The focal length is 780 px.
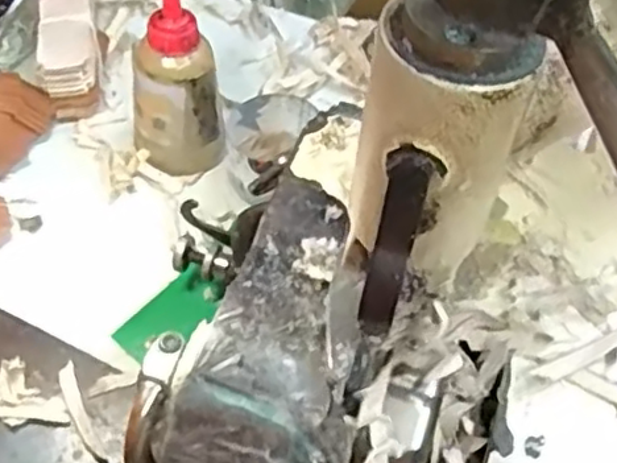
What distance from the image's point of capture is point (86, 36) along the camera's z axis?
0.577m

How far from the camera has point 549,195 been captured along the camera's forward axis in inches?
15.96

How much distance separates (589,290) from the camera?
362 mm

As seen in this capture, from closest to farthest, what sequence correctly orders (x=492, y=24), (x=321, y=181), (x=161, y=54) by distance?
(x=492, y=24) → (x=321, y=181) → (x=161, y=54)

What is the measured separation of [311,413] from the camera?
0.327m

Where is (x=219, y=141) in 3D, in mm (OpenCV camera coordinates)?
(-66, -67, 573)

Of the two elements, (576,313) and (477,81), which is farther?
(576,313)

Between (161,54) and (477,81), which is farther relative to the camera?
(161,54)

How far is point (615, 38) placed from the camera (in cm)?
25.3

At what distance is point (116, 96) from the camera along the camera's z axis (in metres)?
0.626

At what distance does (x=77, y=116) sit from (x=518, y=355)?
392mm

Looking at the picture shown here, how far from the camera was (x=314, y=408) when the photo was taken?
0.328 meters

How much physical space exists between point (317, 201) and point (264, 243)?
35 mm

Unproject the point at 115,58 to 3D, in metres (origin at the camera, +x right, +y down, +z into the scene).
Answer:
(-0.161, -0.144, 0.639)

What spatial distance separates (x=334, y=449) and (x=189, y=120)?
0.943 ft

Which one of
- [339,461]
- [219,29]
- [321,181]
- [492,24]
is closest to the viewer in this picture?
[492,24]

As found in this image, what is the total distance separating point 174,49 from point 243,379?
0.825 feet

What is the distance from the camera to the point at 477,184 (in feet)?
0.806

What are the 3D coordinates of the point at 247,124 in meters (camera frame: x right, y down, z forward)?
(-0.046, -0.079, 0.573)

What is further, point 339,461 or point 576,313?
point 576,313

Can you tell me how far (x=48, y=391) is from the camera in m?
0.465

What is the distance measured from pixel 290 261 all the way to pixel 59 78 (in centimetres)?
28.2

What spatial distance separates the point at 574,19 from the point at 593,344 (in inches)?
7.36
